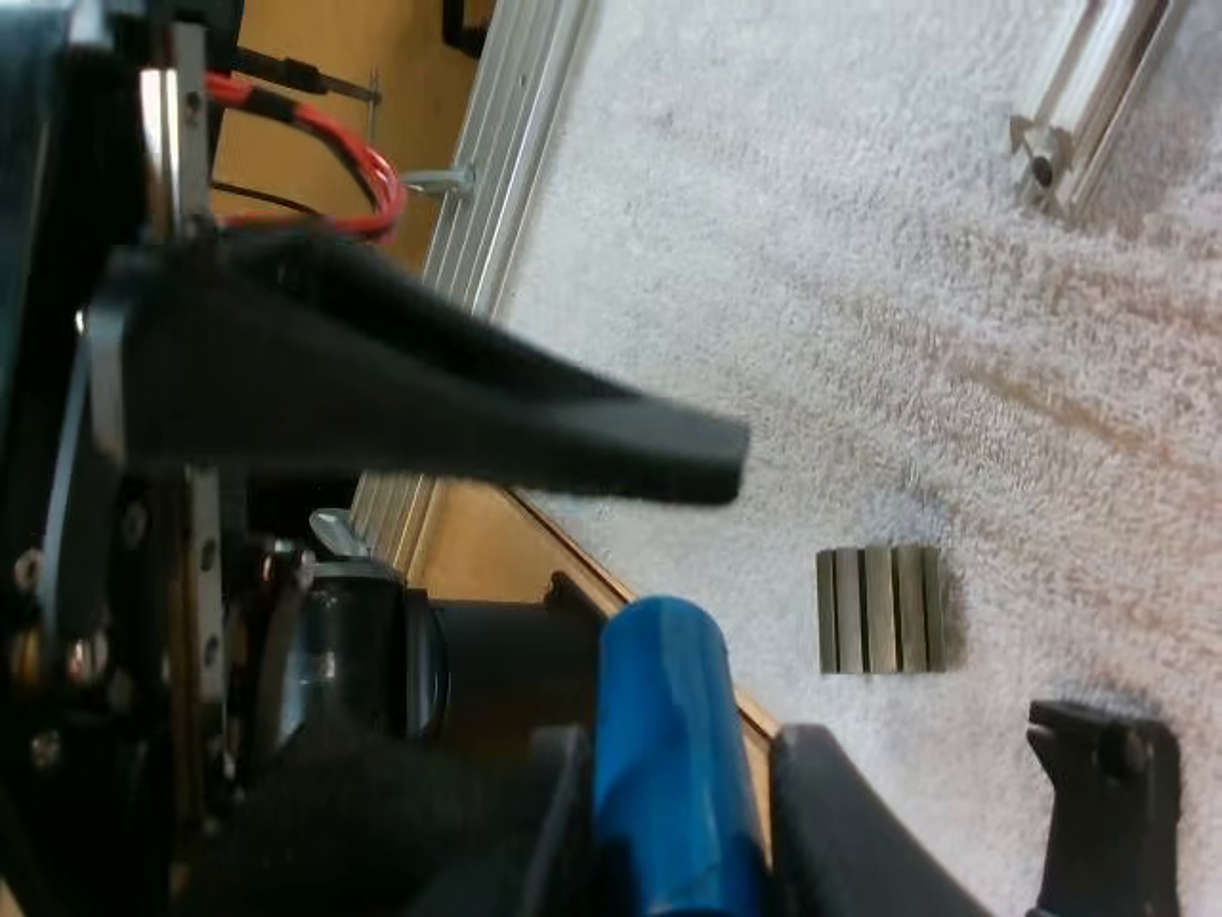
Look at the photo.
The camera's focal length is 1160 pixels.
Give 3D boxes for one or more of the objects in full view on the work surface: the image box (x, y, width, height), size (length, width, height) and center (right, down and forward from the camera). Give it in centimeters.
- ridged metal block: [815, 544, 130, 130]; [3.9, 3.0, 3.6]; [9.2, 5.0, 38.0] cm

